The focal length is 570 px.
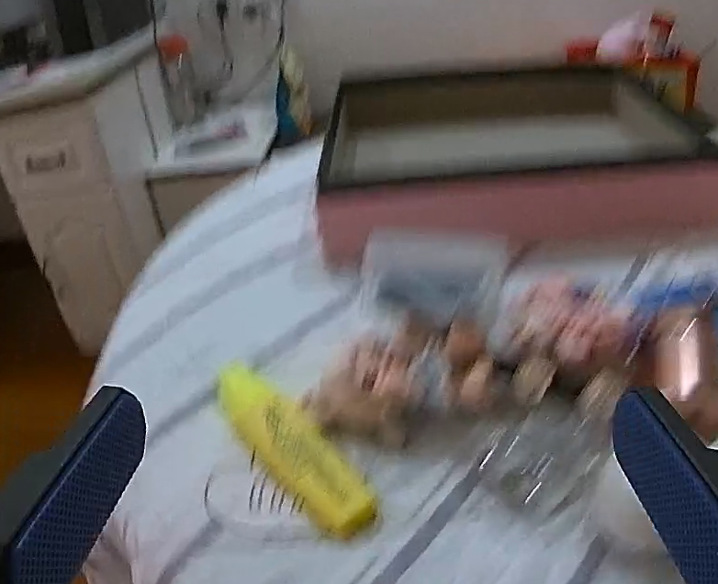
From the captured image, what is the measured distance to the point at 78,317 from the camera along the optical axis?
4.400ft

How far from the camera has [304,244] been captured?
0.382 meters

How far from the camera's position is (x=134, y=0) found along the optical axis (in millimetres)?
1222

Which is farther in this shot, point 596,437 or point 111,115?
point 111,115

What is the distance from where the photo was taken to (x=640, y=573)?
0.169 meters

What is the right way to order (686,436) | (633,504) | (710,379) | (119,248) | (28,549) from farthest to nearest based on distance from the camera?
(119,248)
(710,379)
(633,504)
(686,436)
(28,549)

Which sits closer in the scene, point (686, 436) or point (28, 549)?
point (28, 549)

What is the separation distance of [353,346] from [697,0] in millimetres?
1653

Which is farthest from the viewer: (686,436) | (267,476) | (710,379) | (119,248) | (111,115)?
(119,248)

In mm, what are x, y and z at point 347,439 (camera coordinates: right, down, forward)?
(-5, 65, 245)

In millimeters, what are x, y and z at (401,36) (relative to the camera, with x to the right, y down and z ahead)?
(113, -680, 1402)

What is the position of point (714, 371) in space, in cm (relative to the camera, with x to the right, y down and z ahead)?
(14.6, 3.7, 20.0)

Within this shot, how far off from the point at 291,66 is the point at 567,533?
134.6cm

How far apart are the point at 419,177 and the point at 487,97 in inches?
9.36

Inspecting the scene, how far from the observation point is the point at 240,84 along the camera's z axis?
4.854ft

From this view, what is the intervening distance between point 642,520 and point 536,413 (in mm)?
69

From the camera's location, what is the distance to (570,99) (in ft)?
1.668

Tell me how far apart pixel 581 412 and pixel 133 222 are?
118.1cm

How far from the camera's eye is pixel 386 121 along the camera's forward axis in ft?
1.728

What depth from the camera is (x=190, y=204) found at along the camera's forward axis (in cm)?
129.7

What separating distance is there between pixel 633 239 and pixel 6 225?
217.7 centimetres

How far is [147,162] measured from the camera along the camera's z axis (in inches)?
50.01
